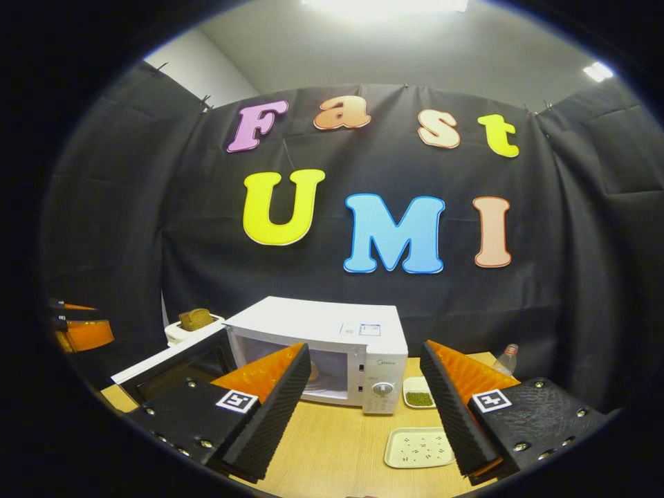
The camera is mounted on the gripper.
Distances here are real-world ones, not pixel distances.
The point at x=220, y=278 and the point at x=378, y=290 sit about 624 mm from each other.
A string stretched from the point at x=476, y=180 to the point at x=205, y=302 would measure 1220 mm.
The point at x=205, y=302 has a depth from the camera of 807 mm.
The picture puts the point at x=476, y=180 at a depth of 653 mm.
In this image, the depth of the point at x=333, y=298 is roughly 752 mm.
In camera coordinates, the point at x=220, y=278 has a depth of 813 mm.
